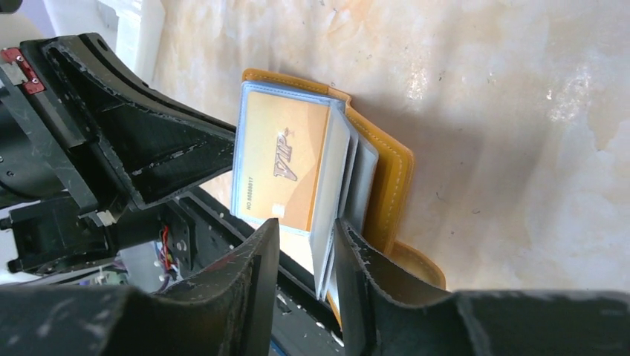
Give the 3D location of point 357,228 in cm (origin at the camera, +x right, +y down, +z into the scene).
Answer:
(1.8, 2.1, 13.8)

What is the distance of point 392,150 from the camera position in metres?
0.131

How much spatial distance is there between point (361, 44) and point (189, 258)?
1.090 ft

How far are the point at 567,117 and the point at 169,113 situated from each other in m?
0.189

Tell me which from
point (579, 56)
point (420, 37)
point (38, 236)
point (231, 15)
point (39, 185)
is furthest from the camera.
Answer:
point (38, 236)

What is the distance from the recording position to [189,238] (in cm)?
37.9

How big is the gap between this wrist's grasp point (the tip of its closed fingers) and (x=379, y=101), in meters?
0.073

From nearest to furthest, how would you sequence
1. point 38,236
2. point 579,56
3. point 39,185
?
1. point 579,56
2. point 39,185
3. point 38,236

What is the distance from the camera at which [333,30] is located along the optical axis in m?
0.179

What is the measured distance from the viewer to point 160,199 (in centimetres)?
20.0

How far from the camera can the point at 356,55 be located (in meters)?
0.170

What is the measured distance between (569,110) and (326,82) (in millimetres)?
118

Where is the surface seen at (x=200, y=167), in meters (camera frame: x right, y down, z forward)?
(-0.075, -0.008, 0.208)

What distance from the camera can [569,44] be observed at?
10.7 cm

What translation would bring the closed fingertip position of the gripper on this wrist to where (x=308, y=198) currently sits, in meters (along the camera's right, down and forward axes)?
(0.000, -0.010, 0.033)

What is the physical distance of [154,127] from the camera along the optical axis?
18.8 cm

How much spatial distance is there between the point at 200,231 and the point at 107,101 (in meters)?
0.220

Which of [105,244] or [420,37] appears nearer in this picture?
[420,37]

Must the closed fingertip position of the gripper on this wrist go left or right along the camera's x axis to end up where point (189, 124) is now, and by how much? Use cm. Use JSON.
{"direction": "left", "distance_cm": 7.1}

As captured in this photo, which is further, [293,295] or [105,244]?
[105,244]

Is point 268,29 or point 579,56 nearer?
point 579,56

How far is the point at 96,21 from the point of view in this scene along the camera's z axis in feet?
1.302

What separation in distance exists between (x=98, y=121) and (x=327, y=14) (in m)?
0.138

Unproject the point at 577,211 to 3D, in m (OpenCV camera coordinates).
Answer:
(0.094, 0.011, 0.114)

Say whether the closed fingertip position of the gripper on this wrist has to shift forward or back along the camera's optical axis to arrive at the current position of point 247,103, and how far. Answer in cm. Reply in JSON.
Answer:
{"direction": "forward", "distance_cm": 3.7}

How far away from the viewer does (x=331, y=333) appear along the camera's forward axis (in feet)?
0.758

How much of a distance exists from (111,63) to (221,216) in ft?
0.623
